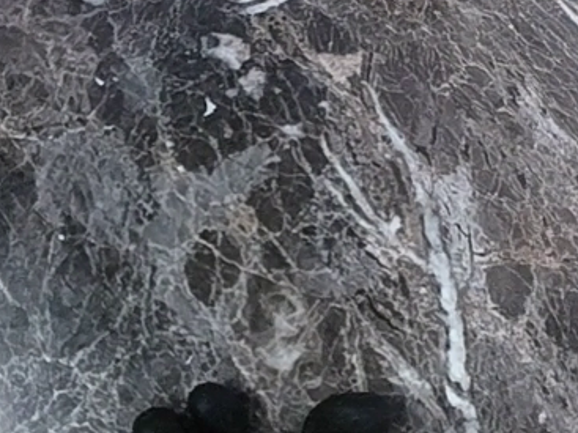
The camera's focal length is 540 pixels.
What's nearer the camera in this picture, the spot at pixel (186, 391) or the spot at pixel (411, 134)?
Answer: the spot at pixel (186, 391)
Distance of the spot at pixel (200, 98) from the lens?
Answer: 6.1 inches
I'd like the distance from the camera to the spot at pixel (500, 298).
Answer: 5.7 inches
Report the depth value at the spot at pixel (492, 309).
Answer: 5.7 inches
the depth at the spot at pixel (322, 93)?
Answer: 6.4 inches
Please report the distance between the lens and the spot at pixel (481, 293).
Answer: 5.7 inches
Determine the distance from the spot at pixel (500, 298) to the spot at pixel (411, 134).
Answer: 2.2 inches
